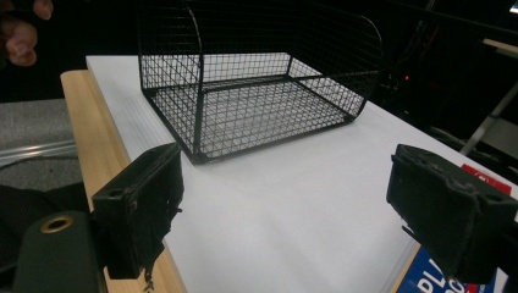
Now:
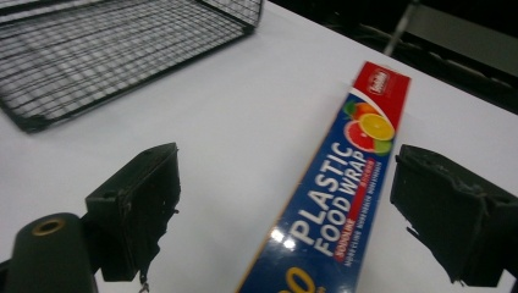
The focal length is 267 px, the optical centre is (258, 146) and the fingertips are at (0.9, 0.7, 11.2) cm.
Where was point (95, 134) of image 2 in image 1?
[239, 176]
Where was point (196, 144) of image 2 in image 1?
[309, 198]
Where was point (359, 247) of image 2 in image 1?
out of view
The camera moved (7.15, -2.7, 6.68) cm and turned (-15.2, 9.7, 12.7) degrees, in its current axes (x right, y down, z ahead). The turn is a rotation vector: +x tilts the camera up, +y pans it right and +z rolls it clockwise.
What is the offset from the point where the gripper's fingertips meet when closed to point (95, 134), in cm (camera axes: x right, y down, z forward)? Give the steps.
In image 1: (239, 176)
Lens distortion: small
With the camera's turn undone = (239, 176) rotated by (15.2, -9.7, -12.7) degrees = (192, 114)
Shift in x = 192 - 95 = 97 px
Pixels from centre = 192 - 258 = -66 px
Depth = (focal length * move right - pixels from centre * move ahead) / shift = (267 * 7.15 - (-66) * 6.68) / 97 = (1909.05 - (-440.88)) / 97 = 2349.93 / 97 = 24.2 cm
Right of the camera: about -14.9 cm
Down from the camera: about -1.0 cm
From the fingertips = (right, down, depth) - fingertips = (-14.9, -1.0, 24.2) - (0.9, 0.7, 11.2) = (-15.8, -1.7, 13.0) cm
Between the fingers? no
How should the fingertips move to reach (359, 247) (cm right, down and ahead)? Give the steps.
In image 1: out of view, so can't triangulate
Depth by eye: about 15.0 cm
Right of the camera = (x - centre x) * depth / focal length = (359 - 258) * 15.0 / 267 = 5.7 cm
Down from the camera = (y - centre y) * depth / focal length = (247 - 146) * 15.0 / 267 = 5.7 cm
From the fingertips = (right, down, depth) - fingertips = (5.7, 5.7, 15.0) - (0.9, 0.7, 11.2) = (4.8, 5.0, 3.8) cm
Between the fingers? no
